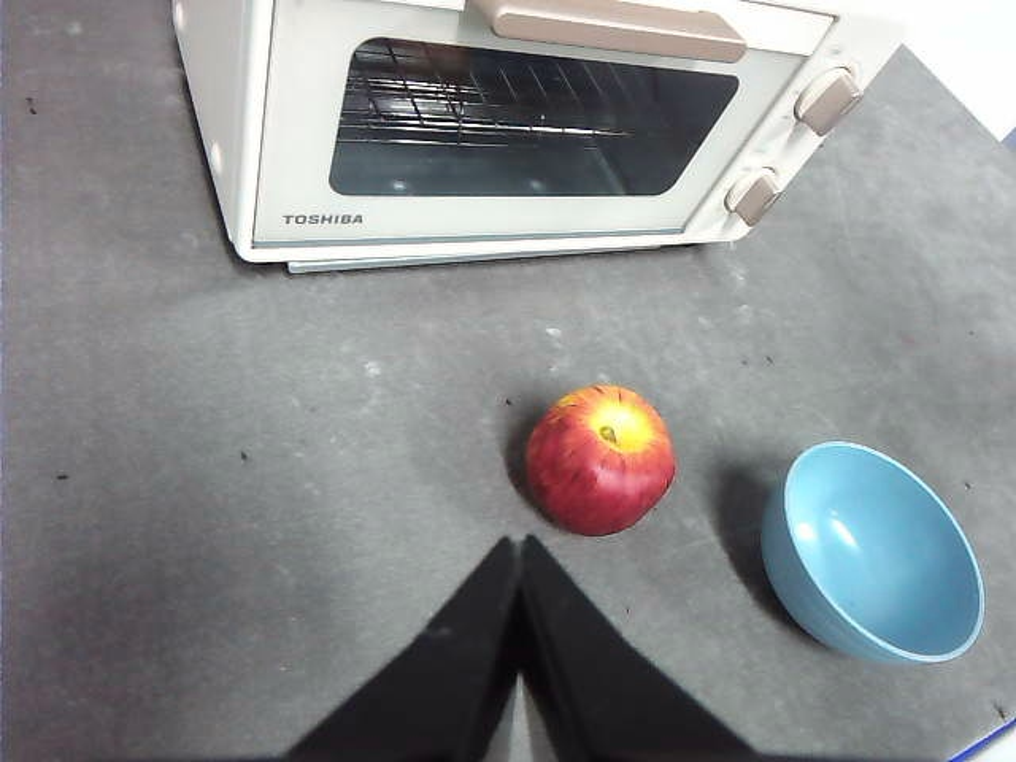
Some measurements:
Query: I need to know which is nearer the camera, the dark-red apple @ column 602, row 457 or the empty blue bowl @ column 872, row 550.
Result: dark-red apple
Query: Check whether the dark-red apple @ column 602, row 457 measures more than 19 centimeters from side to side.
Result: No
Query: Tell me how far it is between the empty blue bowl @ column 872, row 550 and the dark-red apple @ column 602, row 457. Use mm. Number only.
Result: 200
